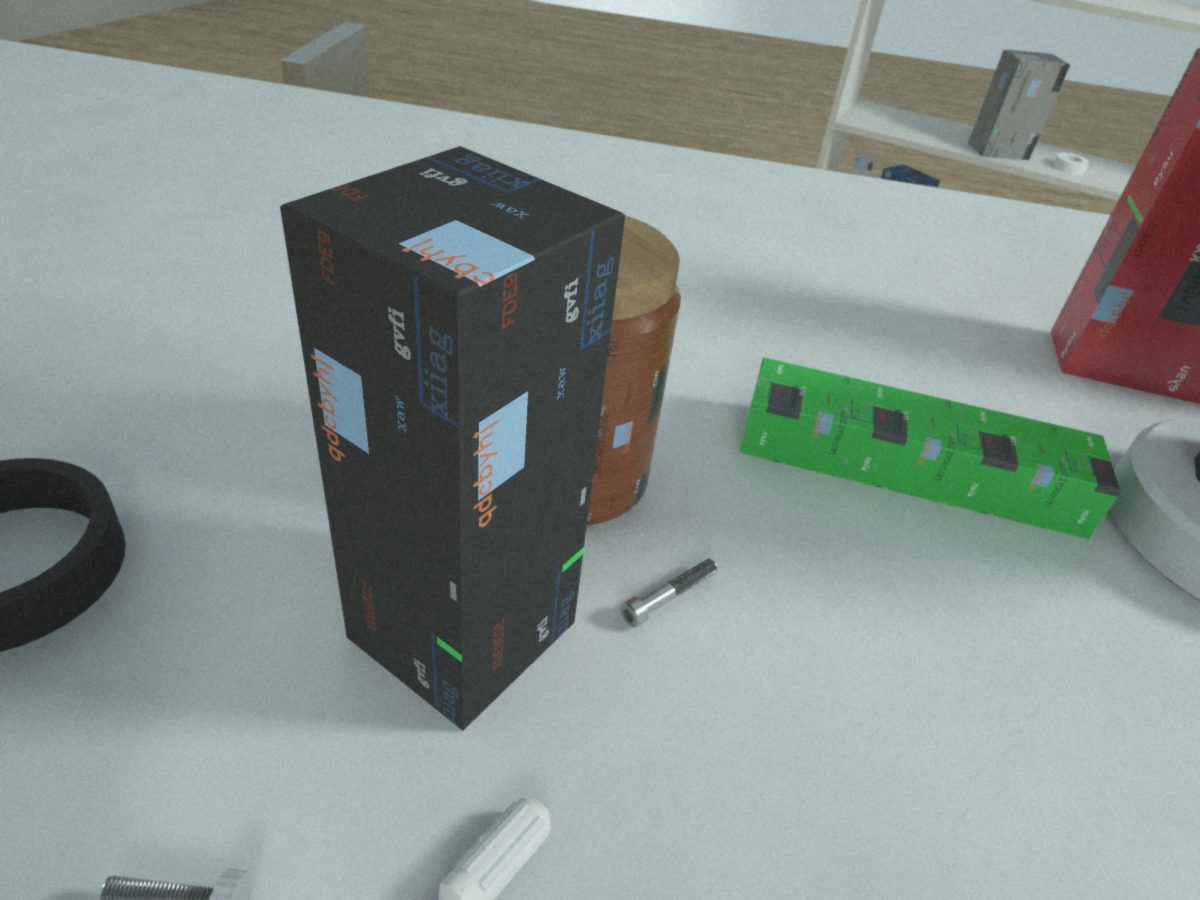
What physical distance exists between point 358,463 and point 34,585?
0.525ft

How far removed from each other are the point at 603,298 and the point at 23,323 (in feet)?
1.376

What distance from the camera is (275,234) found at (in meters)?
0.611

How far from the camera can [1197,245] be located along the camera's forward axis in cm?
49.9

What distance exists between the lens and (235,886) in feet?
0.837

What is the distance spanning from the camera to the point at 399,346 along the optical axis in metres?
0.225

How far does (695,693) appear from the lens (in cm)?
34.6

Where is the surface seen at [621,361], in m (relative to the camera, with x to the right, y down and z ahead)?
(0.009, -0.037, 0.347)

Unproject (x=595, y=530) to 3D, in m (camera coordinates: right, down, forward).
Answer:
(-0.002, 0.040, 0.413)

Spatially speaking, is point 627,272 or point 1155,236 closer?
point 627,272

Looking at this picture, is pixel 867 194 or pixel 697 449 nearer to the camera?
pixel 697 449

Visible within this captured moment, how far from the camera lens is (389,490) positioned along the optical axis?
0.874 feet

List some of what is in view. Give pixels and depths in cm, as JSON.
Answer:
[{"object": "bolt", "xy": [665, 593], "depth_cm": 37.3}]

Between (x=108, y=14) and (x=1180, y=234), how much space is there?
3967 millimetres

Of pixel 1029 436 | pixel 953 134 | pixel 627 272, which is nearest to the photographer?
pixel 627 272

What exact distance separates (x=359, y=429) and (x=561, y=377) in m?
0.065

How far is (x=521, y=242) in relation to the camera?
0.224 metres

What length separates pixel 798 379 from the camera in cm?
46.8
